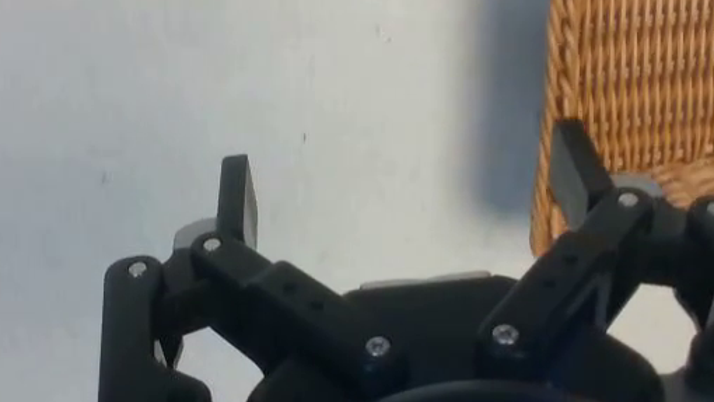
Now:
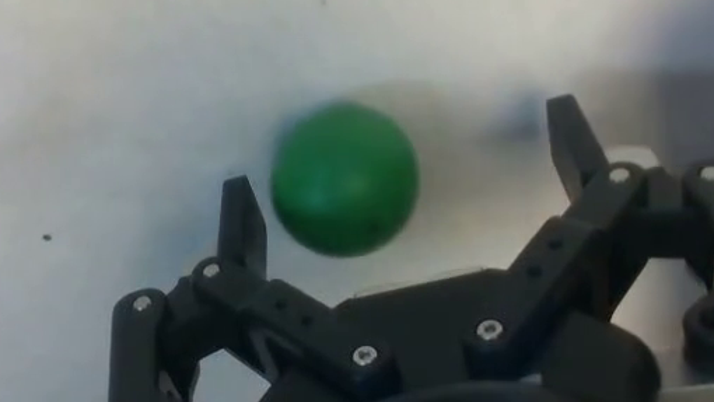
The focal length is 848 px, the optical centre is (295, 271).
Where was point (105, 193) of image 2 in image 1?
out of view
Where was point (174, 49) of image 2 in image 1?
out of view
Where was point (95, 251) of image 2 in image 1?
out of view
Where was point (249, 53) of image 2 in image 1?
out of view
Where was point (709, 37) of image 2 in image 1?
out of view
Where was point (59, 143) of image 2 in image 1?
out of view
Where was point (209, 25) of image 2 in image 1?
out of view
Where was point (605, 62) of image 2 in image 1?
out of view
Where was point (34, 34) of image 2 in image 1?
out of view
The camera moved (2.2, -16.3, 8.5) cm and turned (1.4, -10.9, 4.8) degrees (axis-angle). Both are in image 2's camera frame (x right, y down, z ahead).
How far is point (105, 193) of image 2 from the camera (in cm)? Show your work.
In image 1: out of view, so can't triangulate
Depth ≈ 27.5 cm
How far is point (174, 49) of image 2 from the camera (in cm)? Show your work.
In image 1: out of view, so can't triangulate
Depth ≈ 24.2 cm
